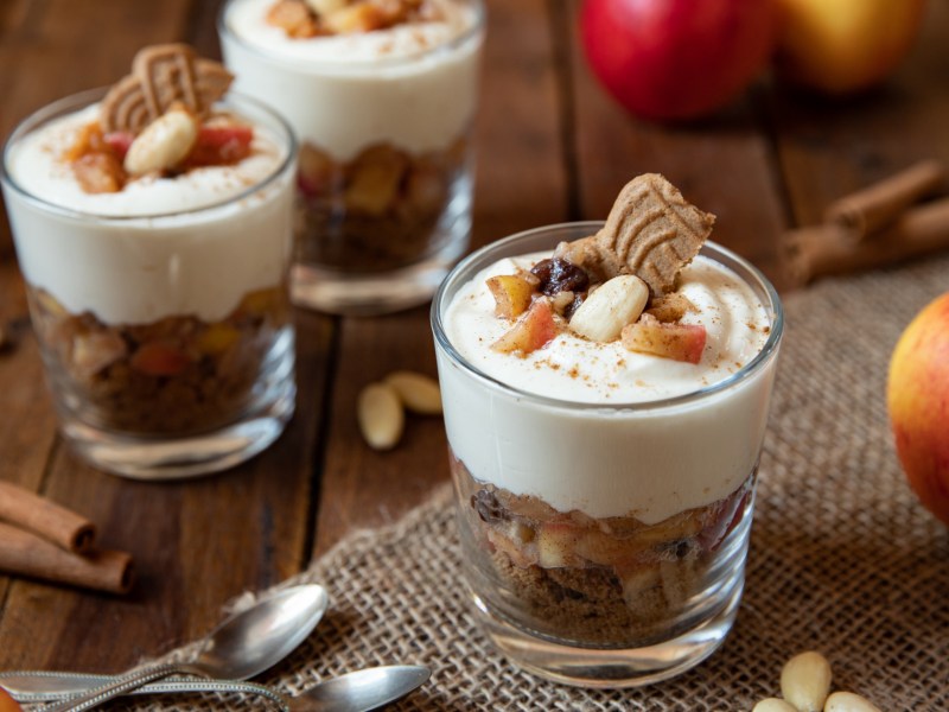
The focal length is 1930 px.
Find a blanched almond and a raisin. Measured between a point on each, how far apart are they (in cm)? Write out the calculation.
Blanched almond: pixel (610, 309), depth ≈ 43.2 cm
Raisin: pixel (560, 277), depth ≈ 44.8 cm
Gap across the image ≈ 1.3 cm
Depth gap = 44.8 - 43.2 = 1.6 cm
Straight-line distance = sqrt(gap across the image^2 + depth gap^2) = sqrt(1.3^2 + 1.6^2) = 2.1 cm
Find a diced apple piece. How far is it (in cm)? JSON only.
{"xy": [666, 339], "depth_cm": 42.3}
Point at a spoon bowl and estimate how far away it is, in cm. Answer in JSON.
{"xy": [263, 633], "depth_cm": 47.4}
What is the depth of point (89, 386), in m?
0.53
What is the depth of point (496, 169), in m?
0.70
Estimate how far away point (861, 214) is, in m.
0.62
